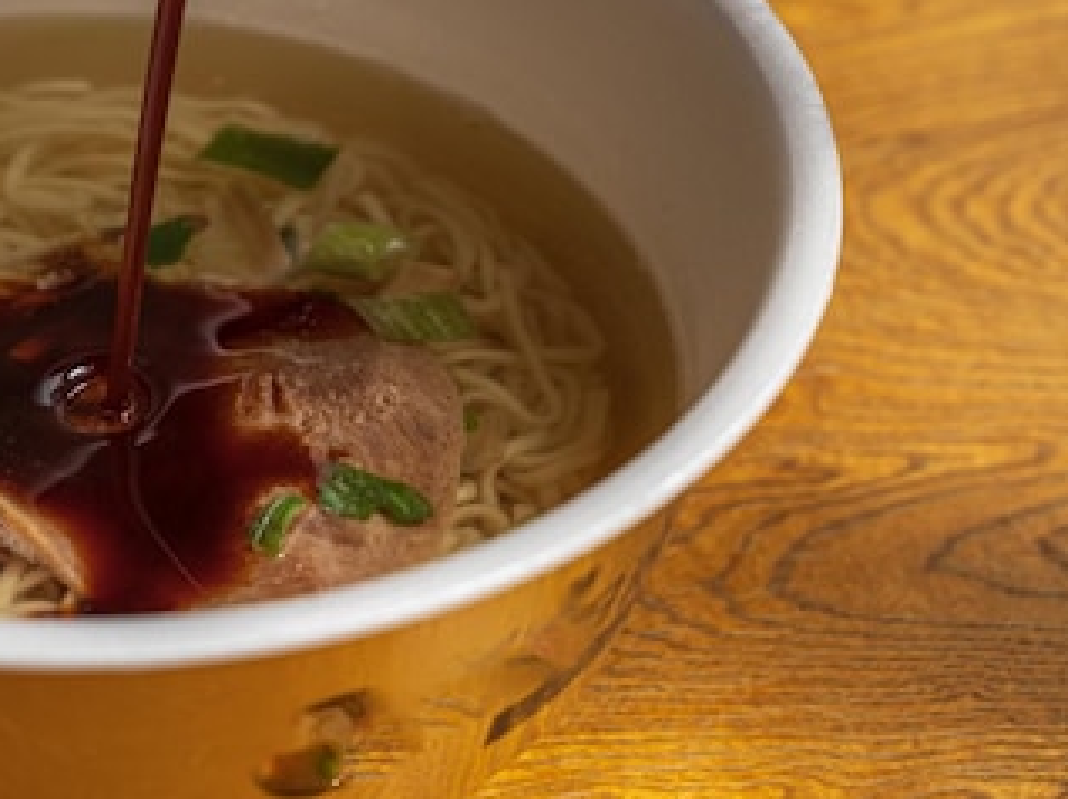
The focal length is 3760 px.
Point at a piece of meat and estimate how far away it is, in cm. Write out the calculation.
Pixel: (330, 431)
Edges: (18, 552), (458, 414)
Apparent span = √((458 - 18)² + (552 - 414)²) = 461 px
Actual span ≈ 4.1 cm
Distance = focal length · actual span / apparent span = 3760 · 4.1 / 461 = 33.4 cm
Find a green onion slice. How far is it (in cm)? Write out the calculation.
Pixel: (270, 156)
Edges: (206, 142), (327, 166)
Apparent span = √((327 - 206)² + (166 - 142)²) = 123 px
Actual span ≈ 1.2 cm
Distance = focal length · actual span / apparent span = 3760 · 1.2 / 123 = 36.7 cm
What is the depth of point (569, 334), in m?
0.353
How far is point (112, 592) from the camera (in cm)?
31.7
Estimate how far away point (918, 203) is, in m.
0.384
